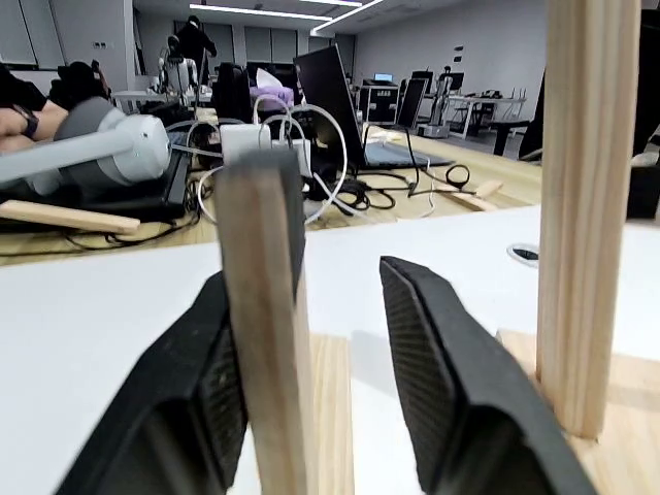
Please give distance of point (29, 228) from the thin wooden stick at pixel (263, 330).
~468 millimetres
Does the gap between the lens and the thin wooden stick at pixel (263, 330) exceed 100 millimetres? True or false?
false
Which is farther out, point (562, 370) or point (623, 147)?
point (562, 370)
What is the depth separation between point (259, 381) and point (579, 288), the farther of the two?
~59 millimetres
